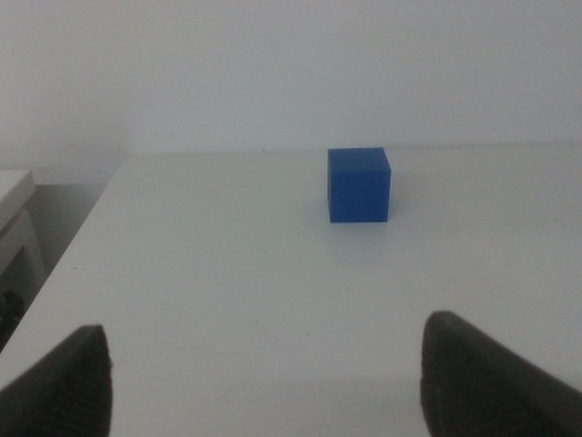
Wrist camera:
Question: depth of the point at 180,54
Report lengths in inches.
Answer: Depth: 22.6 inches.

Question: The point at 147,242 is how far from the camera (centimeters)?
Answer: Maybe 47.0 centimeters.

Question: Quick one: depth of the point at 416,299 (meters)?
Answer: Close to 0.393 meters.

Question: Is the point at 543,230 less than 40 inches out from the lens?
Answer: Yes.

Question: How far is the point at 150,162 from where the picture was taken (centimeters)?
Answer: 62.5 centimeters or so.

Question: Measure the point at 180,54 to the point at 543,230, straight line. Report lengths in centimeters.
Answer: 38.8 centimeters

